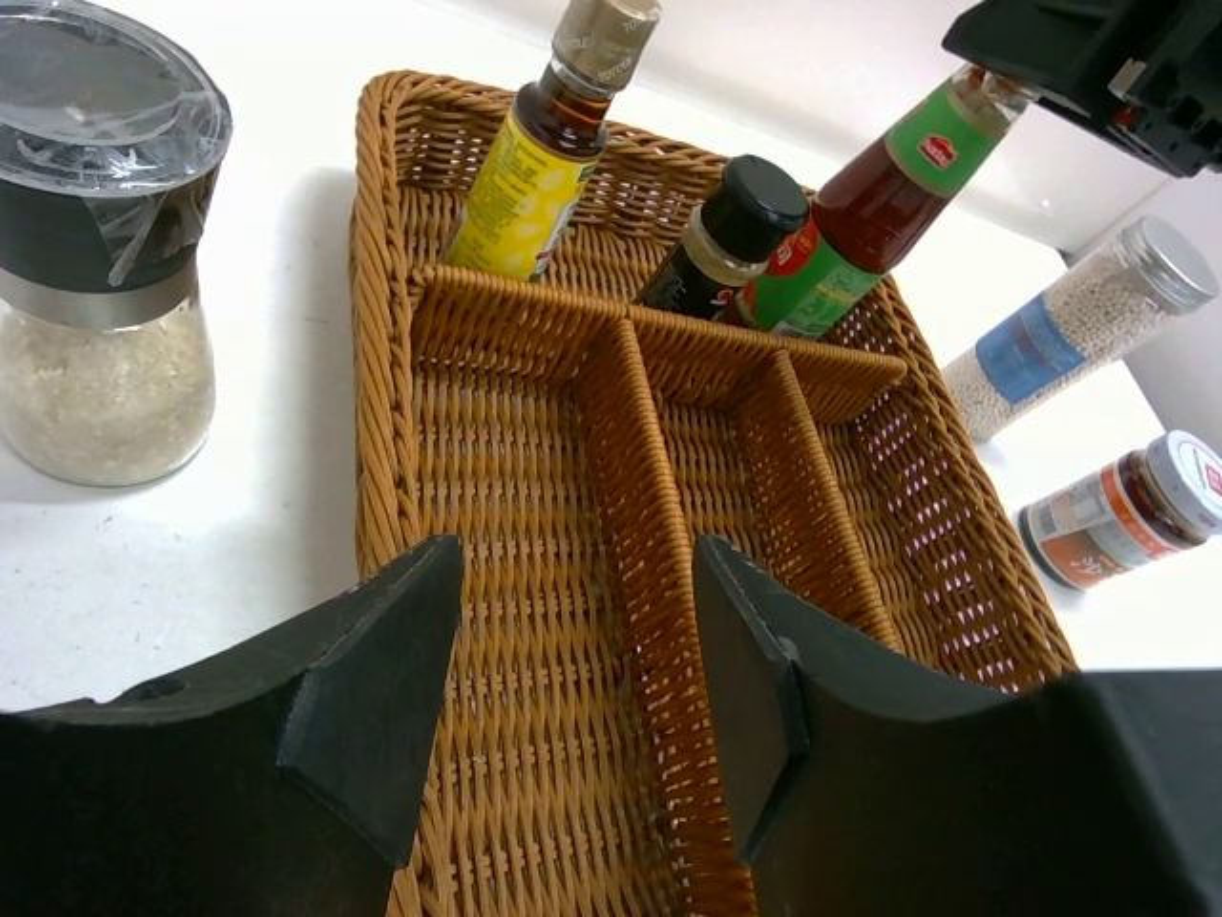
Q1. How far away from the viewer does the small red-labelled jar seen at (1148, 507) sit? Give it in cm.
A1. 40.3 centimeters

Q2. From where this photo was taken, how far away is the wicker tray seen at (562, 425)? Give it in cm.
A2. 33.2 centimeters

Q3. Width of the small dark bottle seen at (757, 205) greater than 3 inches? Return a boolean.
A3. false

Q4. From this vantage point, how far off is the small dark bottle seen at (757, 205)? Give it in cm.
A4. 29.4 centimeters

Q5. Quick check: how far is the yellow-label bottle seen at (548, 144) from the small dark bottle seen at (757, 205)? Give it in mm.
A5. 87 millimeters

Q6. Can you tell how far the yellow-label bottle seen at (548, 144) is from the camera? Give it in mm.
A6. 260 millimeters

